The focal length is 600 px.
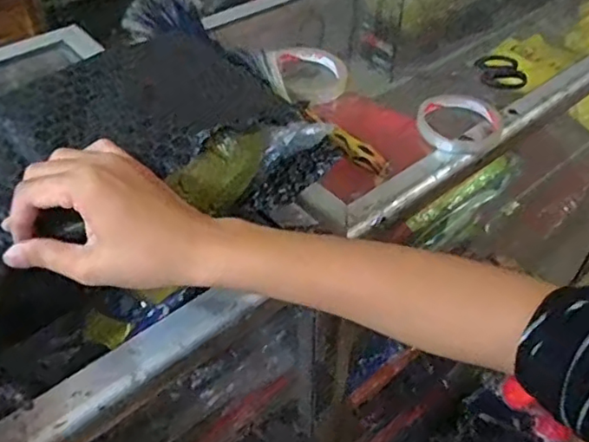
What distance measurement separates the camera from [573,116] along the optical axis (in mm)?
1000

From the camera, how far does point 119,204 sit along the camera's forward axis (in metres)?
0.347

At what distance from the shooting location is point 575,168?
1.151 m

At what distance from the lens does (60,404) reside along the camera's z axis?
1.257ft

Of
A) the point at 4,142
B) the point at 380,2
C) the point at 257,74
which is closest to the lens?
the point at 4,142

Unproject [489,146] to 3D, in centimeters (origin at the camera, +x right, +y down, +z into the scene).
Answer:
(20.0, -7.7, 60.3)

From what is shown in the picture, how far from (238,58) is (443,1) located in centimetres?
173.7

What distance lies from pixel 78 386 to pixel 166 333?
62 mm

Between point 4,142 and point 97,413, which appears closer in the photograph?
point 97,413

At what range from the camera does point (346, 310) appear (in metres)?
0.370

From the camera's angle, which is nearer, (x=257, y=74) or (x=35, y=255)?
(x=35, y=255)

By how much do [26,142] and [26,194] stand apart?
0.086m

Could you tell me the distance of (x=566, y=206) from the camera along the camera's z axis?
3.869ft

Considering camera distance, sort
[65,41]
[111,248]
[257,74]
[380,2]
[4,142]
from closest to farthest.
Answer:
[111,248] → [4,142] → [257,74] → [65,41] → [380,2]

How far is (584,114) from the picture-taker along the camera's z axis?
98.8 centimetres

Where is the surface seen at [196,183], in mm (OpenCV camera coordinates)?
(-70, -27, 441)

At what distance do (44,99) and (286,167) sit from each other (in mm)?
182

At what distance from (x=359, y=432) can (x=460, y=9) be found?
151.9cm

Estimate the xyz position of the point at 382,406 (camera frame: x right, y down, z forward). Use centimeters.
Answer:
(18.4, 38.5, 123.6)

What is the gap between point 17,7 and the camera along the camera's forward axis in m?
1.542

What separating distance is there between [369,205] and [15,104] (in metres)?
0.287

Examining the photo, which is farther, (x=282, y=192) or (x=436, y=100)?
(x=436, y=100)

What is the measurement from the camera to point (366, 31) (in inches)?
102.47
